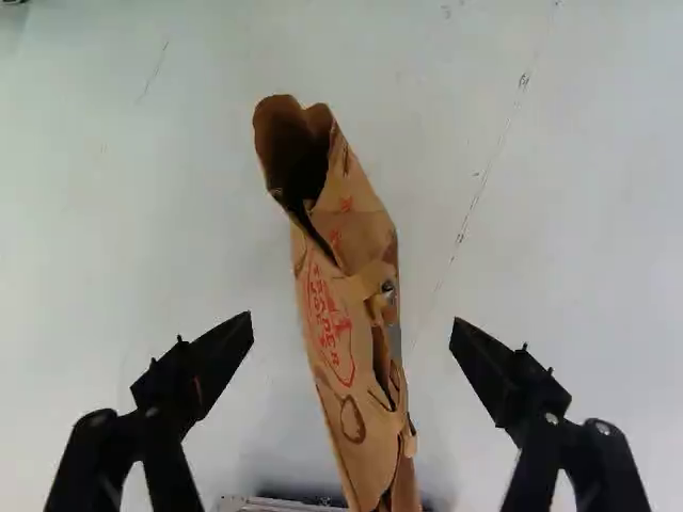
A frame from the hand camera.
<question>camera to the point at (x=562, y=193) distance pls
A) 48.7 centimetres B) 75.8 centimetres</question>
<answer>A</answer>
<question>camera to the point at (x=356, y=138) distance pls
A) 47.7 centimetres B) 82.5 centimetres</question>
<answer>A</answer>
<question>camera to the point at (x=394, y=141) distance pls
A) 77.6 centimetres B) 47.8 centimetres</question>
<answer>B</answer>
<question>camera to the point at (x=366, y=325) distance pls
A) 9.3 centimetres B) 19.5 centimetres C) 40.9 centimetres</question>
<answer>B</answer>
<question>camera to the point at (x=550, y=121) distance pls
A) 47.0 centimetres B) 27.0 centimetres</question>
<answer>A</answer>
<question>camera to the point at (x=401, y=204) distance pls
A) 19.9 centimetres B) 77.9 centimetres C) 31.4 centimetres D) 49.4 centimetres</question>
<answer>D</answer>
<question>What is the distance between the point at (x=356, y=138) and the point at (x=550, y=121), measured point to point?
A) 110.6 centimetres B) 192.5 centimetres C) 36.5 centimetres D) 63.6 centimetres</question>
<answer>C</answer>
